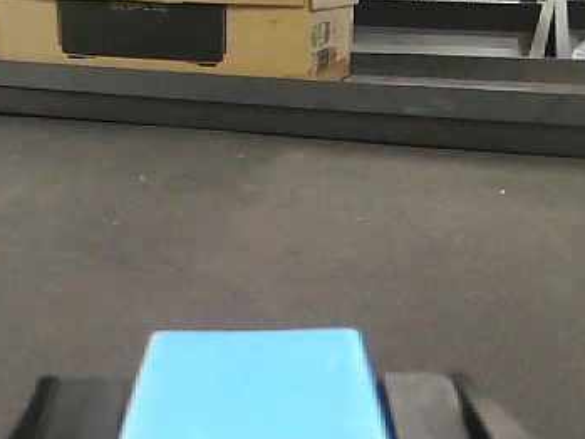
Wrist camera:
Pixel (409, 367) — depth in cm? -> 61.6 cm.
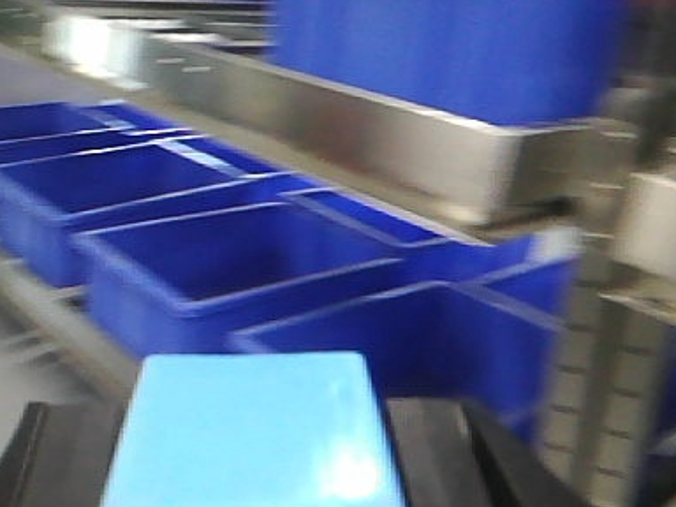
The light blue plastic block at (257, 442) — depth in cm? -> 9.8 cm.
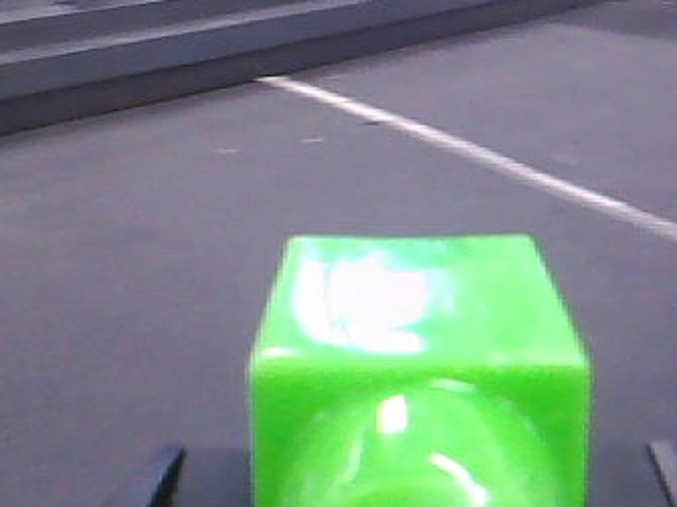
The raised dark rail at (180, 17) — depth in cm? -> 124.8 cm.
